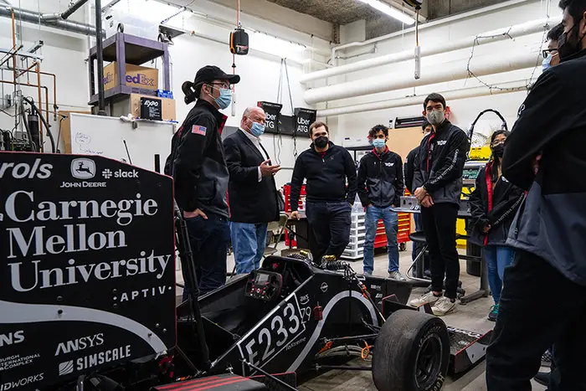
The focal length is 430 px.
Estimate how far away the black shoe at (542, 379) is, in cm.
228.5
